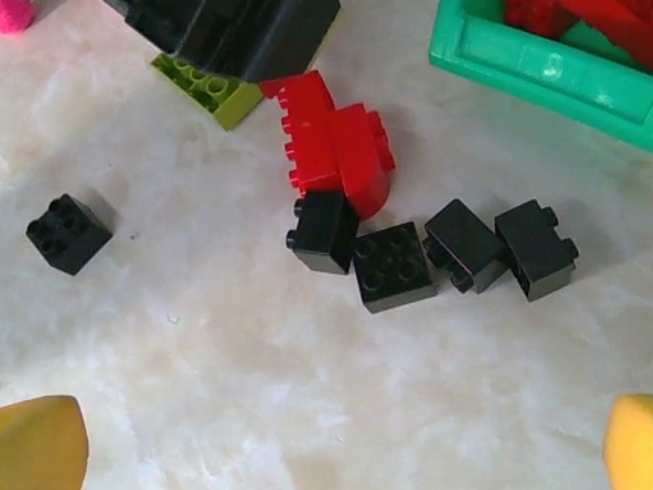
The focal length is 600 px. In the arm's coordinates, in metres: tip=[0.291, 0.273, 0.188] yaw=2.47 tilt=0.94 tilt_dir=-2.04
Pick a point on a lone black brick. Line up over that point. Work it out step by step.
Lone black brick: at (69, 232)
Where the gripper would land: (459, 470)
Gap right in the picture ≈ -0.195 m
Gap up in the picture ≈ 0.121 m
Picture right, in the arm's axes = (cos(yaw), sin(yaw)) = (cos(2.47), sin(2.47)) = (-0.783, 0.622)
Picture up, in the arm's axes = (-sin(yaw), cos(yaw)) = (-0.622, -0.783)
Move = gap right × picture right + gap up × picture up = -0.195 × (-0.783, 0.622) + 0.121 × (-0.622, -0.783) = (0.077, -0.216) m
Target = tip + move = (0.291, 0.273) + (0.077, -0.216) = (0.368, 0.057) m
Distance to move = √(0.077² + (-0.216)²) = 0.229 m
Lined up before the move (within 0.02 m)? 0.229 ≥ 0.02, so no
